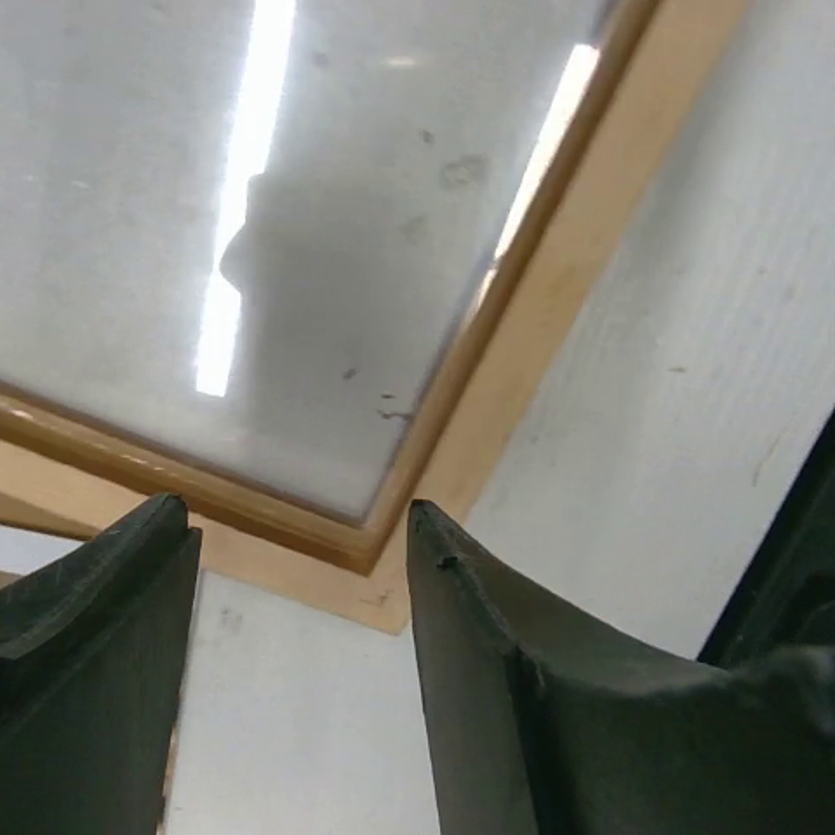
> How far are the fingers' ends from the pane @ (159, 204)?
Roughly 8.4 centimetres
